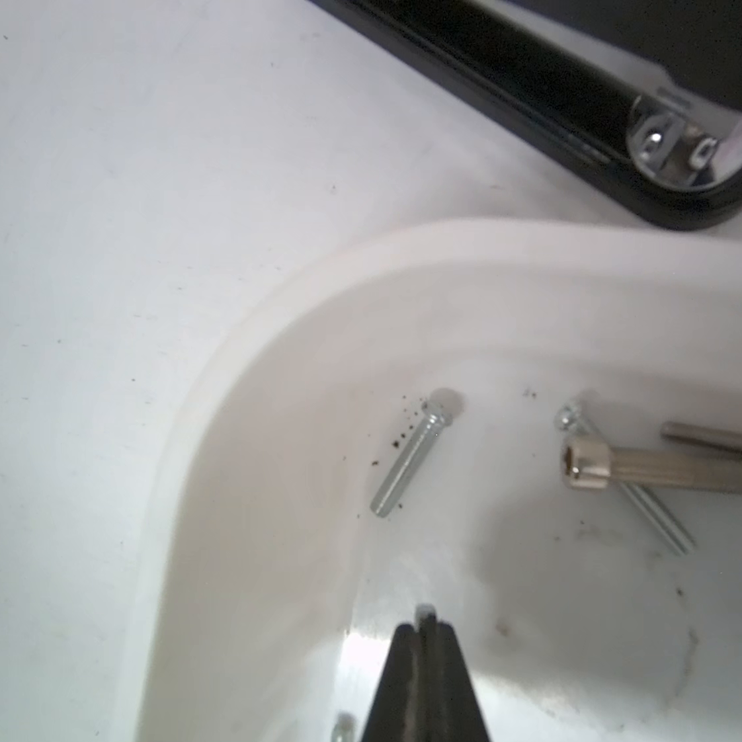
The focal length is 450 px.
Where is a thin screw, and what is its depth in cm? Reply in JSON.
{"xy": [439, 417], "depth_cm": 12.1}
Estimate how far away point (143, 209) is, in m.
0.149
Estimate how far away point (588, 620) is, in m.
0.115
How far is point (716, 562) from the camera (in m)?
0.109
